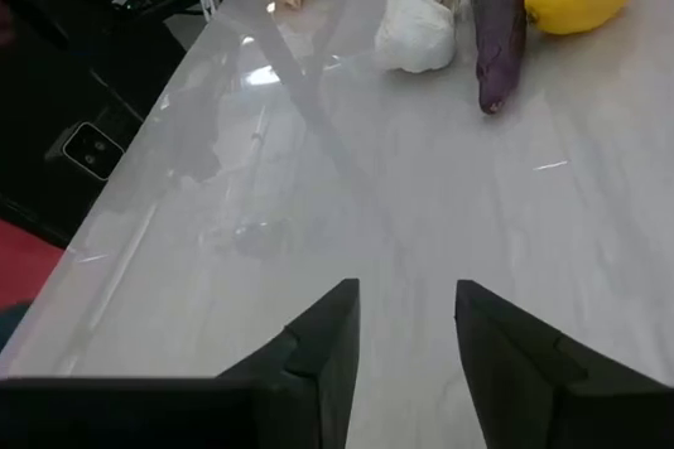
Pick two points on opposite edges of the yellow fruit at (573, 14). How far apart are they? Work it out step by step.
Actual size ≈ 4.7 cm
Edge pixels: (529, 14), (615, 14)
Size in the image = 615 - 529 = 86 px
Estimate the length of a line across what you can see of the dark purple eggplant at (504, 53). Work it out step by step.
Actual size ≈ 2.5 cm
Edge pixels: (478, 55), (523, 52)
Size in the image = √((523 - 478)² + (55 - 52)²) = 45 px
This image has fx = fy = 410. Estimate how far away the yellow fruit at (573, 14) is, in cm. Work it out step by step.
Distance = focal length × actual size / size in the image = 410 × 4.7 / 86 = 22.4 cm
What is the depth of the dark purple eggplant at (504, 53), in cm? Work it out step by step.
Distance = focal length × actual size / size in the image = 410 × 2.5 / 45 = 22.8 cm
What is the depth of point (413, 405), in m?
0.152
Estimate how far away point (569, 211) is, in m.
0.174
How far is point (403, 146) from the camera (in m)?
0.241
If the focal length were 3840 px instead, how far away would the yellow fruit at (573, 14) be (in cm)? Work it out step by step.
Distance = focal length × actual size / size in the image = 3840 × 4.7 / 86 = 209.9 cm
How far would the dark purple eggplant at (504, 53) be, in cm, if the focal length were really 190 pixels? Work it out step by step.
Distance = focal length × actual size / size in the image = 190 × 2.5 / 45 = 10.6 cm
